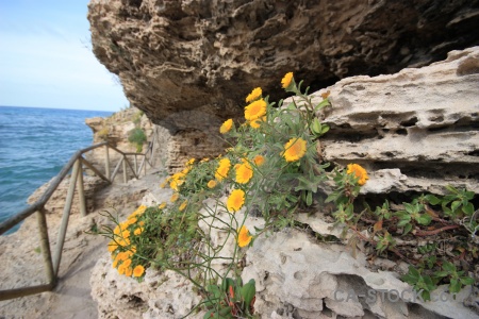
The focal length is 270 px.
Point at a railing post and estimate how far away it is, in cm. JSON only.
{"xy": [65, 218], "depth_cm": 258.6}
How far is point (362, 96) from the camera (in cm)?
117.1
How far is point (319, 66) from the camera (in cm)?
216.2
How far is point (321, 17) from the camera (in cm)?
181.1
